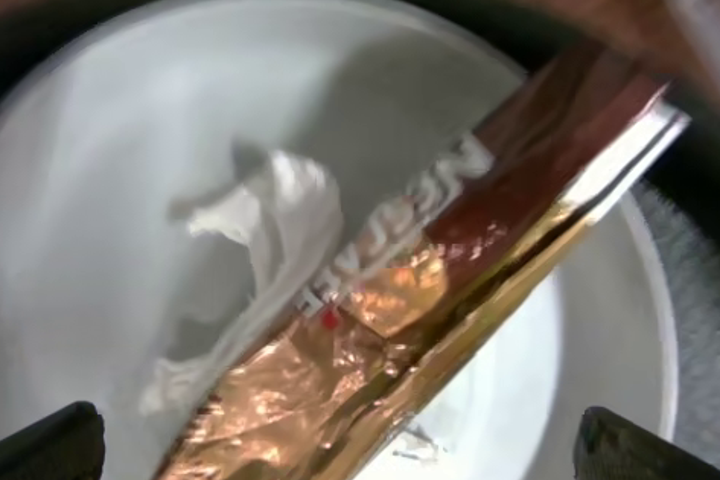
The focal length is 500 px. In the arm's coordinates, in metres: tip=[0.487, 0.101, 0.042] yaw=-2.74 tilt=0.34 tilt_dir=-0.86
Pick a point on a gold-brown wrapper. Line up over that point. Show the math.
Gold-brown wrapper: at (308, 407)
Going straight down, the gripper lands at: (338, 417)
Error right in the picture ≈ -0.006 m
Error up in the picture ≈ 0.001 m
Picture right, in the arm's axes = (cos(yaw), sin(yaw)) = (cos(-2.74), sin(-2.74)) = (-0.920, -0.391)
Picture up, in the arm's axes = (-sin(yaw), cos(yaw)) = (0.391, -0.920)
Move = error right × picture right + error up × picture up = -0.006 × (-0.920, -0.391) + 0.001 × (0.391, -0.920) = (0.006, 0.001) m
Goal = tip + move = (0.487, 0.101) + (0.006, 0.001) = (0.493, 0.102) m
Length of the move = √(0.006² + 0.001²) = 0.006 m
Lined up already (within 0.02 m)? 0.006 < 0.02, so yes
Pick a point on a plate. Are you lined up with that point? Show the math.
Plate: at (318, 72)
Going straight down, the gripper lands at: (338, 417)
Error right in the picture ≈ -0.009 m
Error up in the picture ≈ 0.076 m
Picture right, in the arm's axes = (cos(yaw), sin(yaw)) = (cos(-2.74), sin(-2.74)) = (-0.920, -0.391)
Picture up, in the arm's axes = (-sin(yaw), cos(yaw)) = (0.391, -0.920)
Move = error right × picture right + error up × picture up = -0.009 × (-0.920, -0.391) + 0.076 × (0.391, -0.920) = (0.038, -0.066) m
Goal = tip + move = (0.487, 0.101) + (0.038, -0.066) = (0.525, 0.035) m
Length of the move = √(0.038² + (-0.066)²) = 0.076 m
Lined up (within 0.02 m)? 0.076 ≥ 0.02, so no
